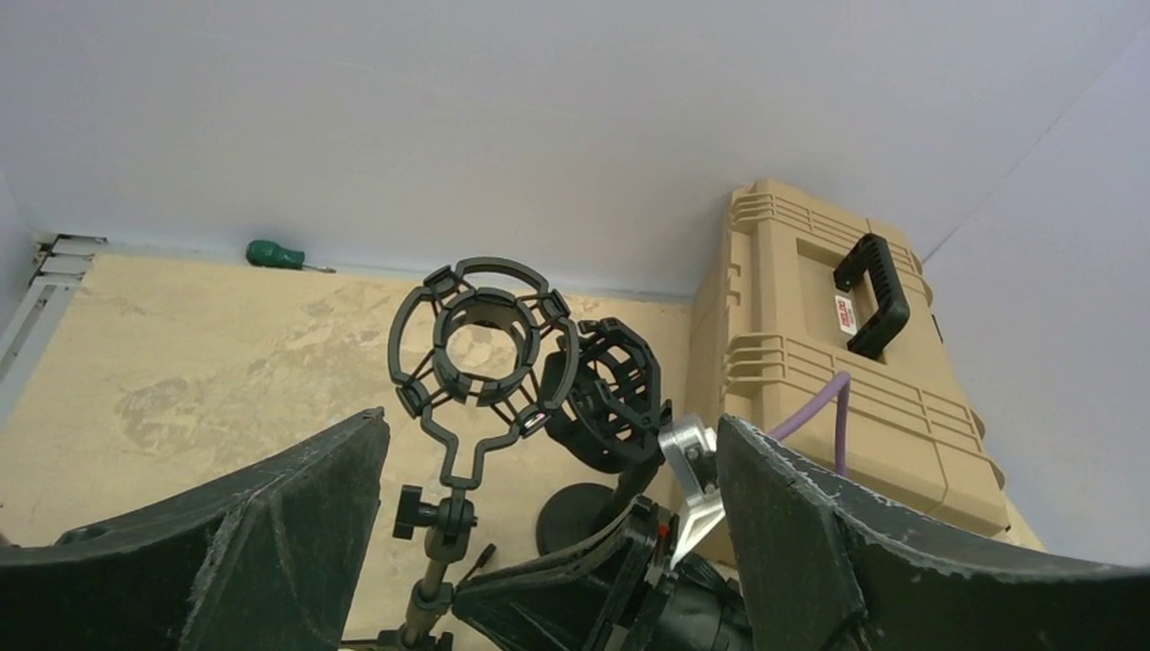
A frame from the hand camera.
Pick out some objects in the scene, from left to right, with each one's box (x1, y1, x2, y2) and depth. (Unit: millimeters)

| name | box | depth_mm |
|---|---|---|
| green screwdriver | [245, 240, 336, 274] | 662 |
| black microphone shock mount | [536, 317, 671, 555] | 359 |
| beige plastic case | [683, 180, 1008, 536] | 502 |

